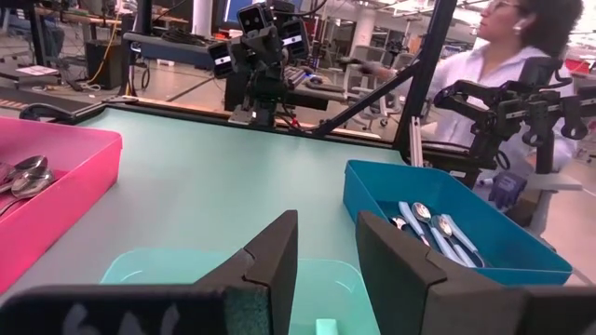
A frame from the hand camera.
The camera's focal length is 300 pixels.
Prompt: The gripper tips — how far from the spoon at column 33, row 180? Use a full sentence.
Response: From the fingertips, the distance to the spoon at column 33, row 180 comes to 0.428 meters.

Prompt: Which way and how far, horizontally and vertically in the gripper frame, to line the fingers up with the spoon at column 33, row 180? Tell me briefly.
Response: The gripper should go 0.342 meters left and 0.083 meters down.

